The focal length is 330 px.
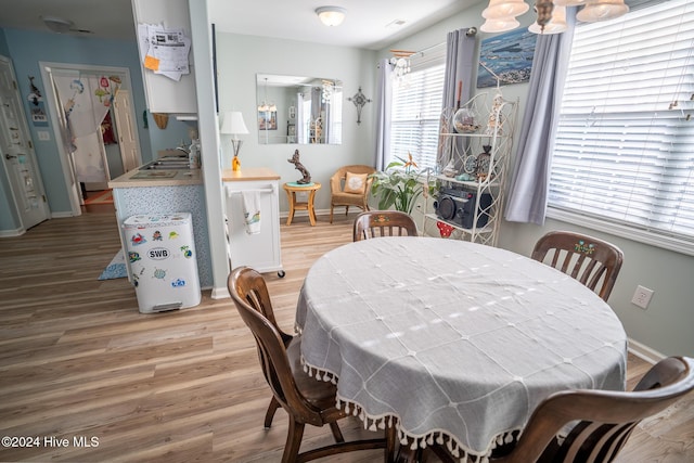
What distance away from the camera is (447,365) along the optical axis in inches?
31.9

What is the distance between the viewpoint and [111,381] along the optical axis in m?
1.74

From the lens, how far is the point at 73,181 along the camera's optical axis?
481 centimetres

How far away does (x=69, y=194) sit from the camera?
4.66 m

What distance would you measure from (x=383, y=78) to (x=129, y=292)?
12.6 feet

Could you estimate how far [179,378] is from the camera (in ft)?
5.79

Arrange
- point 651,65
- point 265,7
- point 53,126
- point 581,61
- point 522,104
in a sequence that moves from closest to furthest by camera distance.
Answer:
point 651,65
point 581,61
point 522,104
point 265,7
point 53,126

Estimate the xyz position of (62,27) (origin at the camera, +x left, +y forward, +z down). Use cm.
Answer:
(324, 375, -232)

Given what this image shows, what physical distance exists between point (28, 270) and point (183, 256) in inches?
74.8

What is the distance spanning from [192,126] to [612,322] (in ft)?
16.6

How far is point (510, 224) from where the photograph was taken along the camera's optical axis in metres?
2.84

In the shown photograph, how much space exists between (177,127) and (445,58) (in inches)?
149

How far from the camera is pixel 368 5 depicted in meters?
3.06

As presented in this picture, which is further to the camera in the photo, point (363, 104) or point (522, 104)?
point (363, 104)

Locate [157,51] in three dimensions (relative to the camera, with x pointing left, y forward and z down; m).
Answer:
(1.24, 2.16, -1.18)

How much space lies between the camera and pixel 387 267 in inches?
54.8

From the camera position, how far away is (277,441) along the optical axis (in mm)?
1430

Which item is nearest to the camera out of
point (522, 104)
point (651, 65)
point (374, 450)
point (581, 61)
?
point (374, 450)

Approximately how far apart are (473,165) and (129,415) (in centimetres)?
289

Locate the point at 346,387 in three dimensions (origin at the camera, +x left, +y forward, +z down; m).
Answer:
(0.00, 0.90, 0.42)

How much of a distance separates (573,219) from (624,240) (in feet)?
1.07

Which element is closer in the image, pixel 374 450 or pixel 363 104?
pixel 374 450

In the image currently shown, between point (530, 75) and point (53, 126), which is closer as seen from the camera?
point (530, 75)
